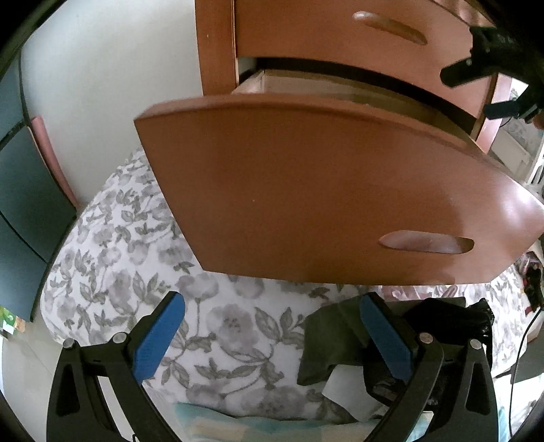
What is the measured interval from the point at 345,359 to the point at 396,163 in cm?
19.2

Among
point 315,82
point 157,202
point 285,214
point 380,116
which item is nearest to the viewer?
point 380,116

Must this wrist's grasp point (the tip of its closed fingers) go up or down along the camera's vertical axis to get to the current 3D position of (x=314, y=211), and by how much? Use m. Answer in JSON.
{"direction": "up", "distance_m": 0.047}

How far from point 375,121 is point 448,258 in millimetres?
145

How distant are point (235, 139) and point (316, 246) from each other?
0.085 meters

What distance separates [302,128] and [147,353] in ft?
0.362

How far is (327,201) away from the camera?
4.04 inches

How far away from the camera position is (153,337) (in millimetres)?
71

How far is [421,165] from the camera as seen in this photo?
2.95 inches

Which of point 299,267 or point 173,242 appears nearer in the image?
point 299,267

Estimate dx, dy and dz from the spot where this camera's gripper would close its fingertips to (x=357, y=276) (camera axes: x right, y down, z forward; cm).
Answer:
(7.4, 0.2, 3.4)

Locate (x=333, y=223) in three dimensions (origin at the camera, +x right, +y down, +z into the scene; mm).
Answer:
(36, -6, 116)

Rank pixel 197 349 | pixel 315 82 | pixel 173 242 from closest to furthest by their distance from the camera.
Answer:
1. pixel 197 349
2. pixel 315 82
3. pixel 173 242

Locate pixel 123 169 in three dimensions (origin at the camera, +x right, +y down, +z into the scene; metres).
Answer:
(-0.463, -0.203, 0.513)

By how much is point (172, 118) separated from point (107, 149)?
3.542 ft

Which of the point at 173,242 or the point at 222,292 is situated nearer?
the point at 222,292

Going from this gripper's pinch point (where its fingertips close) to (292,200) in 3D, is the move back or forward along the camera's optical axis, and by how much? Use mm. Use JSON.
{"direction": "back", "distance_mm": 25}

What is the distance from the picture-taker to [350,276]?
0.165 meters

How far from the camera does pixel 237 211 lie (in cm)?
11.6

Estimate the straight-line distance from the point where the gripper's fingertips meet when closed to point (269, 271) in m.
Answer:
0.040

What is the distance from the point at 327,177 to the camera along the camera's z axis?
0.091 m

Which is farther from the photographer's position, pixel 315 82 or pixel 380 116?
pixel 315 82

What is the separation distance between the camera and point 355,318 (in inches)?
7.66

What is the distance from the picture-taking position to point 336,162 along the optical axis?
8.3 centimetres

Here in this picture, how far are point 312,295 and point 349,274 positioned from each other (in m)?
0.146

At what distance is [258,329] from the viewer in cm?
26.6

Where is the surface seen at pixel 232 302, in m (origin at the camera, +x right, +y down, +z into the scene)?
(-0.056, 0.101, 0.290)
